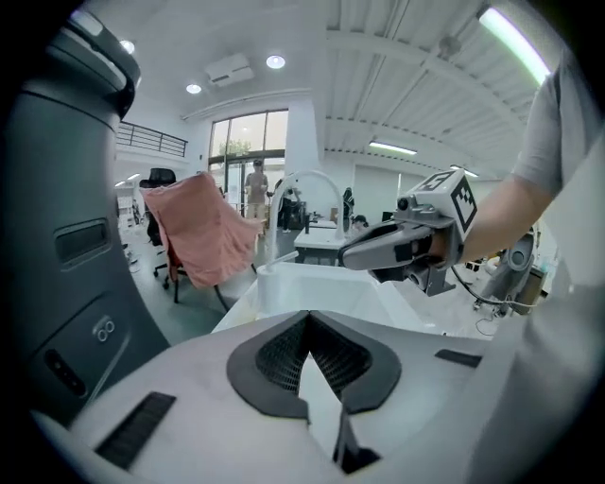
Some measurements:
### From the camera, how far is point (369, 242)? (in cm) Leave out the unit.
15

### Taking depth into account, what's the distance between point (369, 242) and point (397, 222)? (in cm) Leave out the unit.
7

### Please tell me the depth of point (279, 146) as seen from the camera. (in cm) Leave out the unit.
458

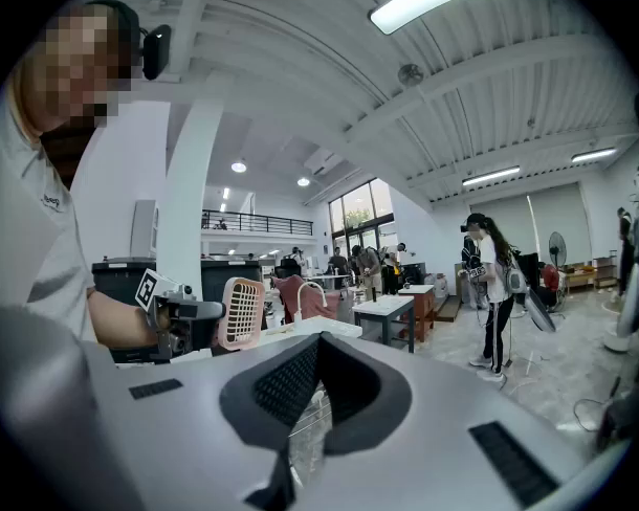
### From the camera, how far is point (426, 228)? (in cm) Leave out the unit.
426

### Taking depth into account, what's the distance between point (222, 224) and point (374, 193)? (in cm) Leave out the unit.
650

### Please tell me the depth of point (213, 271) as seen from the camera. (in cm) Leave out the unit.
99

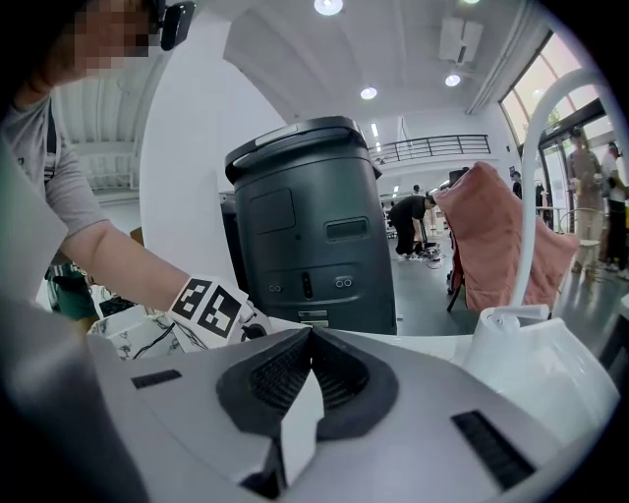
### From the camera, how far is point (223, 286)? (in cm) Leave out the unit.
17

### Taking depth into account, what's the distance between point (383, 284) and point (400, 130)? (in cm) Leave out the unit.
741

### Please tell me the depth of point (287, 298) as seen from the camera. (in cm) Leave out the unit.
50

